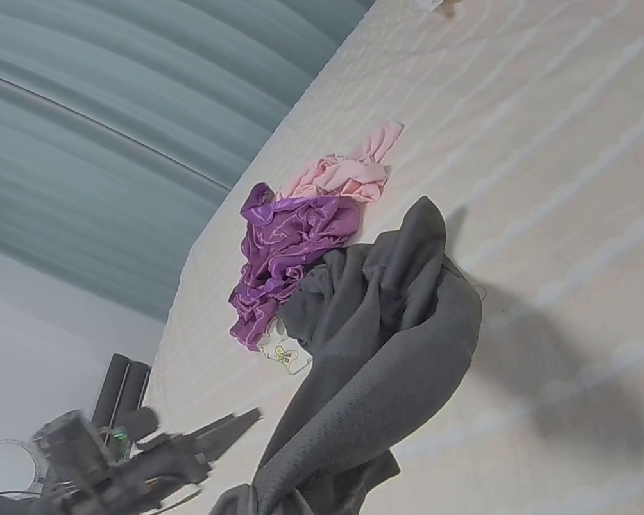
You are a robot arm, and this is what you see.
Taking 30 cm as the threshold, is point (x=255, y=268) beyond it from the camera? Yes
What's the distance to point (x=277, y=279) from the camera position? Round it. 51 cm
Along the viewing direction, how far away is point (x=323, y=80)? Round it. 114 cm
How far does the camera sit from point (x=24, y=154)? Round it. 157 cm
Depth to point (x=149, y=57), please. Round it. 139 cm
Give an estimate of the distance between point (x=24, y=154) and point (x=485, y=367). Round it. 250 cm
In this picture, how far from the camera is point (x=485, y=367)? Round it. 27 cm
